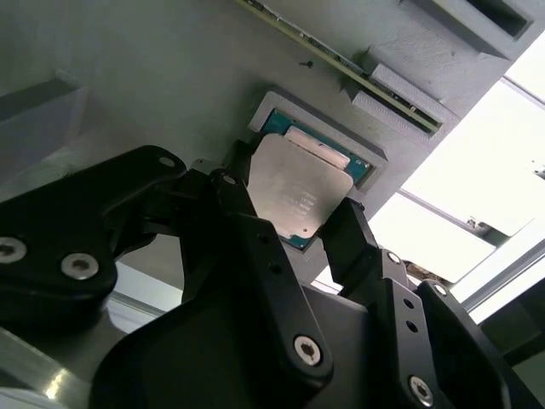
[request] Need the farther of pixel (278, 238) and pixel (491, 187) from the camera.
[reply] pixel (491, 187)
[request] How far into the scene is the cpu at (298, 183), counting from the camera? Measure in cm. Number only.
[reply] 14.3
[request] Where along the depth axis is pixel (68, 263), counting from the camera? Measure in cm. Number only.
[reply] 6.1
[request] Judging from the image, how far is the cpu at (298, 183) from pixel (177, 274)? Measure in cm. Number only.
[reply] 10.1
[request] Work out how far pixel (186, 143) is from the camera's viewpoint. Measure in cm. Number only.
[reply] 15.4
[request] What's the straight distance from pixel (280, 313) over to pixel (68, 263)? Measure in cm. Number only.
[reply] 4.1
[request] I'm trying to figure out if pixel (280, 313) or pixel (177, 274) is closer to the camera. Which?
[reply] pixel (280, 313)
